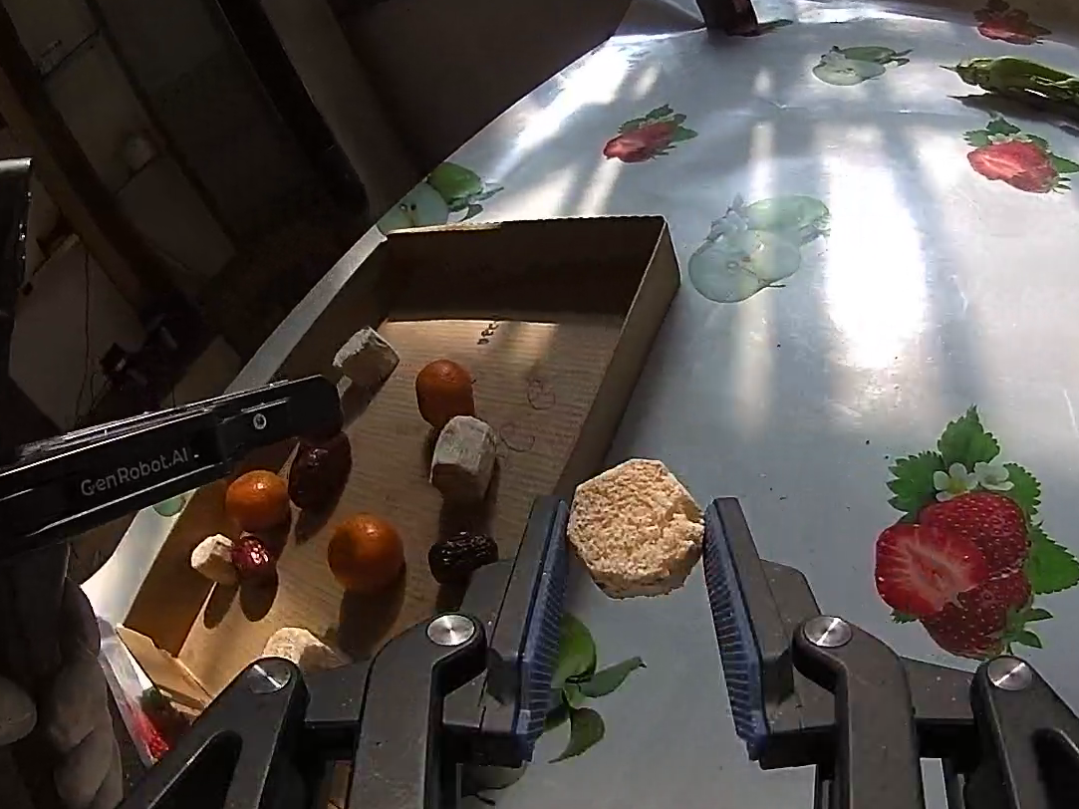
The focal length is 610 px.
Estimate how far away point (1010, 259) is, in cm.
25.4
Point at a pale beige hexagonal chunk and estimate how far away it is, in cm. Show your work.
Location: (635, 539)
Opposite edges: (583, 562), (694, 499)
Size in the image = sqrt((694 - 583)^2 + (562 - 499)^2) = 128 px
Physical size: about 2.6 cm
Distance = focal length * physical size / size in the image = 610 * 2.6 / 128 = 12.4 cm
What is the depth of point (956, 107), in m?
0.362
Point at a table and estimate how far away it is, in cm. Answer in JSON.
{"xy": [939, 305], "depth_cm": 25.1}
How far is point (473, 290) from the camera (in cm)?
36.2
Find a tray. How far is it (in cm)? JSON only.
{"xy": [630, 345], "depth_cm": 26.0}
